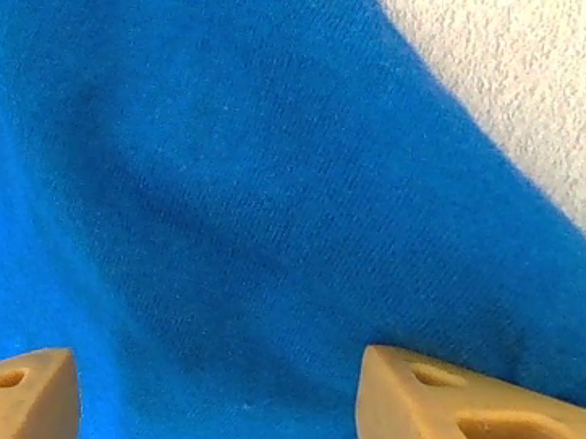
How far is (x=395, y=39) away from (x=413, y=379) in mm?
44

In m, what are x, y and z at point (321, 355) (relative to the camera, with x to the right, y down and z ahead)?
(0.004, 0.019, 0.096)

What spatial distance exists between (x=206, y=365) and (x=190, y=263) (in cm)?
1.6

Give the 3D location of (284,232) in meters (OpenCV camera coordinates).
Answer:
(-0.001, 0.002, 0.091)

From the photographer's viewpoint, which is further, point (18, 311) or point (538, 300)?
point (18, 311)

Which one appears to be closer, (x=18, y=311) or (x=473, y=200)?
(x=473, y=200)

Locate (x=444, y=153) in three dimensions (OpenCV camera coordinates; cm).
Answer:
(2.0, -0.9, 8.6)

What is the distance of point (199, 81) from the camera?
0.298 ft

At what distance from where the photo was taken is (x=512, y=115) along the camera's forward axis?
0.085 metres

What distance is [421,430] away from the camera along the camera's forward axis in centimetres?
7.4

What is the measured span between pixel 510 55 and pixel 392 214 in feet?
0.083

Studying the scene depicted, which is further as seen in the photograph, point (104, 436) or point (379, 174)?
point (104, 436)

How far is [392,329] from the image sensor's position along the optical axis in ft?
0.301

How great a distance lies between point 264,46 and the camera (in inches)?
3.48

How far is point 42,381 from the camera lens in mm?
79

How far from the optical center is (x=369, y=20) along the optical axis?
0.278 ft

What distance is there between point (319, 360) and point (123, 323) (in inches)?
1.23

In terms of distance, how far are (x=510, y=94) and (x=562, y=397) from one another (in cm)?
4.0

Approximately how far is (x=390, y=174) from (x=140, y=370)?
51 millimetres

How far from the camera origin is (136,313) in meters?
0.100

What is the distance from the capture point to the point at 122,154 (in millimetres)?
95
